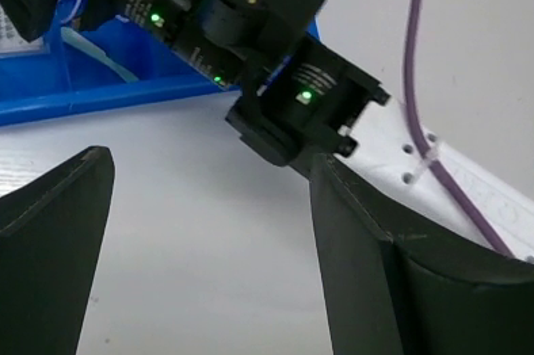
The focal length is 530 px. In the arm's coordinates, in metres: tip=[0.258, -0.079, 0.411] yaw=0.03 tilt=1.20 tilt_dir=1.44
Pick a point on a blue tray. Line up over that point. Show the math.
Blue tray: at (46, 81)
Where the gripper would land: (67, 227)
Gap right in the picture ≈ -0.032 m
Gap up in the picture ≈ 0.140 m
Picture right, in the arm's axes = (cos(yaw), sin(yaw)) = (cos(0.03), sin(0.03)) = (1.000, 0.030)
Picture up, in the arm's axes = (-sin(yaw), cos(yaw)) = (-0.030, 1.000)
Move = gap right * picture right + gap up * picture up = -0.032 * (1.000, 0.030) + 0.140 * (-0.030, 1.000) = (-0.036, 0.139) m
Goal = tip + move = (0.258, -0.079) + (-0.036, 0.139) = (0.222, 0.060) m
Length of the move = sqrt((-0.036)^2 + 0.139^2) = 0.144 m
Lined up to begin with (within 0.02 m)? 0.144 >= 0.02, so no
